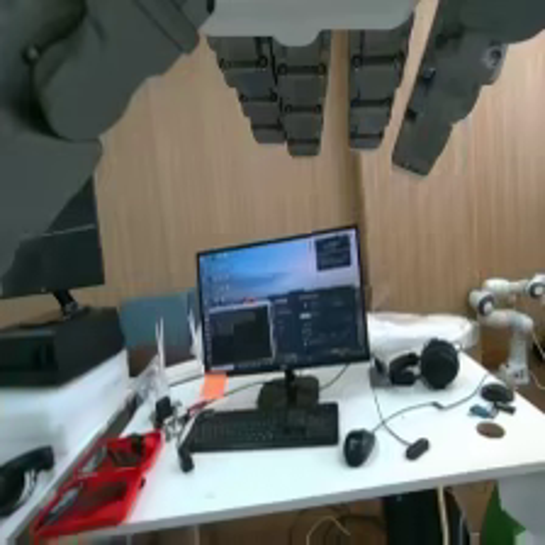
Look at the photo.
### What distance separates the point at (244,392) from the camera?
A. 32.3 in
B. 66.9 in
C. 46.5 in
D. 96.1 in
C.

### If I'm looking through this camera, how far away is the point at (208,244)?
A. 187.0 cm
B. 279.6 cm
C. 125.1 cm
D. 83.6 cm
B.

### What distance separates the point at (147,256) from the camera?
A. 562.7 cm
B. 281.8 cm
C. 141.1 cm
B.

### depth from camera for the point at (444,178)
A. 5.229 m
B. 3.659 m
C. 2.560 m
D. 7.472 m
C.

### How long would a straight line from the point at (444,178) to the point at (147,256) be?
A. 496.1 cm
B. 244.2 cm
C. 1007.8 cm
B.

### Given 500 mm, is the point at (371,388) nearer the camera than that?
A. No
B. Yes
A.

